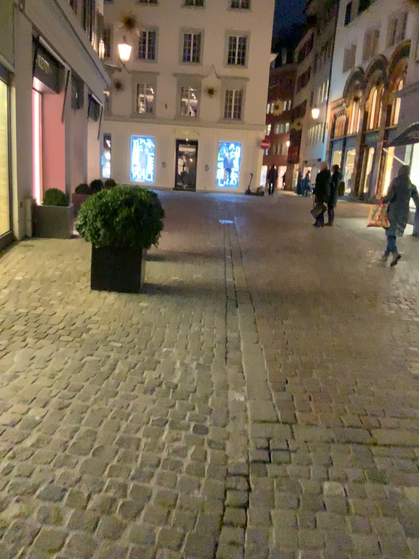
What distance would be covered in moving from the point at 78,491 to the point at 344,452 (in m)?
1.25

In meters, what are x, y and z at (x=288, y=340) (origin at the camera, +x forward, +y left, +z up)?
(3.74, -0.64, -0.54)

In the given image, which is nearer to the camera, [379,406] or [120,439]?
[120,439]

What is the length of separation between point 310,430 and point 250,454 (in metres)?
0.40

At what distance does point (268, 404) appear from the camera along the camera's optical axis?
2.71m

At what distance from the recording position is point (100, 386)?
8.85ft

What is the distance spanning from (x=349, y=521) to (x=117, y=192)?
350 centimetres

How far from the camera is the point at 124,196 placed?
446 cm

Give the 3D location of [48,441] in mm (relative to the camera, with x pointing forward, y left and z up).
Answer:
(2131, 735, -767)

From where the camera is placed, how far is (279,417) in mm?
2576

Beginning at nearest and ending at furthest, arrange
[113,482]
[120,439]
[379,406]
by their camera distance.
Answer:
[113,482] → [120,439] → [379,406]

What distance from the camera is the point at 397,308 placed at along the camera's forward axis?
4.74 meters

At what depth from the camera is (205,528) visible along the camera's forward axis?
5.71ft

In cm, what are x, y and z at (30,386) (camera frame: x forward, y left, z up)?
(261, 100, -63)

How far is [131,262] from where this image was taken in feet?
15.1

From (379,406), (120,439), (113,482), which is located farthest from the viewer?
(379,406)

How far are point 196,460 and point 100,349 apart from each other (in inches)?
52.9

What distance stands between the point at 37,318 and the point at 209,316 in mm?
1466

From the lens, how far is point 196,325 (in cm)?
397

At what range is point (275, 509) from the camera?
187cm

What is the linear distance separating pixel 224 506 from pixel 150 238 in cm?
321

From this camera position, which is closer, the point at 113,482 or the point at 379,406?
the point at 113,482
